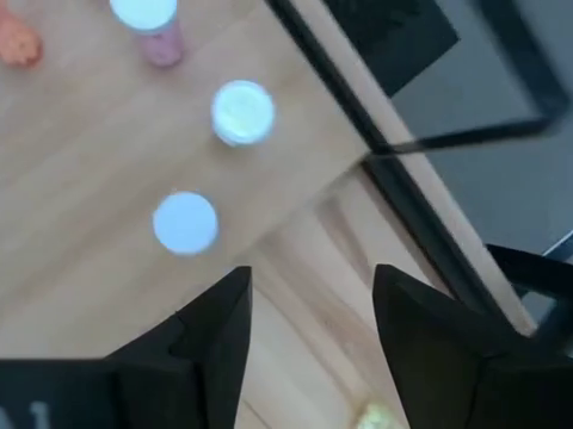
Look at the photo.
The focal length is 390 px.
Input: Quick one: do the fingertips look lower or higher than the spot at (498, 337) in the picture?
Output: higher
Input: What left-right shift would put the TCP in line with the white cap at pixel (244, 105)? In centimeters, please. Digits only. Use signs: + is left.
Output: +2.6
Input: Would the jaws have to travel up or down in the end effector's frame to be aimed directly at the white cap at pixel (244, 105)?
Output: up
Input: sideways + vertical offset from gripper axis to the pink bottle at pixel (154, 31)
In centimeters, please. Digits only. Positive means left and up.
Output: [+6.3, +7.1]
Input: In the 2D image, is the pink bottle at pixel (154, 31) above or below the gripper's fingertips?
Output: above
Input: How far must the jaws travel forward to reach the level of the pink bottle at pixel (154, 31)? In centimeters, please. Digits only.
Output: 8.0
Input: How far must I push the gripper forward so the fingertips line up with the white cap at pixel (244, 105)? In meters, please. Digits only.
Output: 0.073
